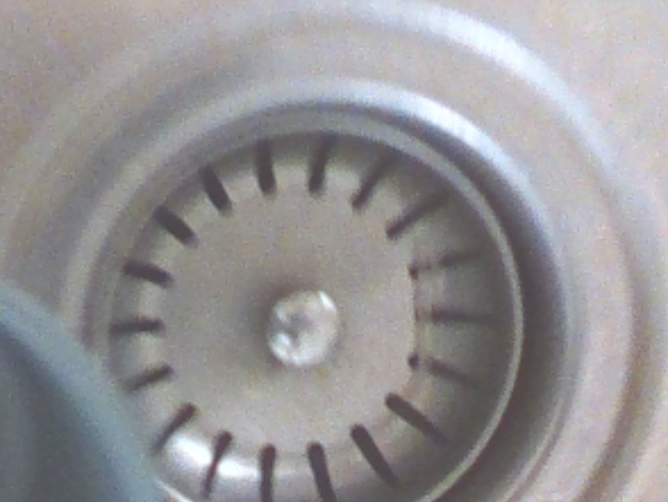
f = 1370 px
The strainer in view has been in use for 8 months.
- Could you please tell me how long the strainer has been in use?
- The strainer has been in use for 8 months.
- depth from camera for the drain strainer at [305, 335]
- Approx. 24.3 cm.
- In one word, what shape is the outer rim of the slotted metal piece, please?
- Round
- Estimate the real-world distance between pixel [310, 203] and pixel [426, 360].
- Approx. 3.6 cm.
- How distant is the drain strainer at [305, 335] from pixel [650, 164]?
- Approx. 6.8 cm.
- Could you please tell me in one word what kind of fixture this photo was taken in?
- Sink
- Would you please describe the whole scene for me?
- The photo looks down at a round metal drain strainer with a ring of dark slots and a shiny knob in the middle. Smooth metal surrounds it, and a blurry blue-grey object with a curved edge fills the lower left corner.
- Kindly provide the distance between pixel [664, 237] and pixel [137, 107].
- Approx. 9.7 cm.
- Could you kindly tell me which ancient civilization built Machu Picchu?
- The Inca
